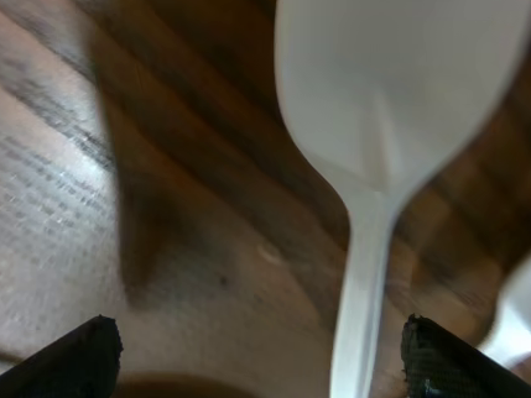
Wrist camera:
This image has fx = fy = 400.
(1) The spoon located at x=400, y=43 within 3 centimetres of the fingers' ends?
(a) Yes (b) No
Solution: b
